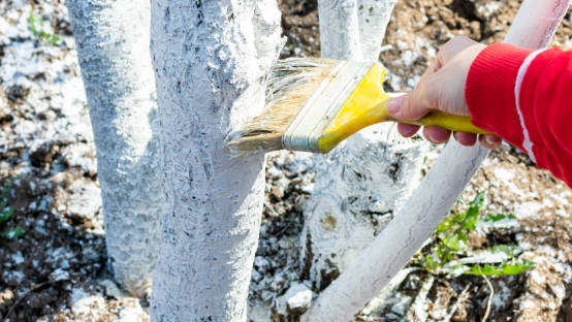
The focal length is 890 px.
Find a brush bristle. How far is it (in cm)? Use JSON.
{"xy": [280, 104], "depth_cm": 74.3}
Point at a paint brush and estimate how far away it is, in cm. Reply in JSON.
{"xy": [323, 107], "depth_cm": 73.8}
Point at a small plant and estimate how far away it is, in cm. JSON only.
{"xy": [457, 246], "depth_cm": 101.0}
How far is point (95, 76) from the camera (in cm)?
87.0
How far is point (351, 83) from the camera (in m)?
0.76
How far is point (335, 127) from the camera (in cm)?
71.5
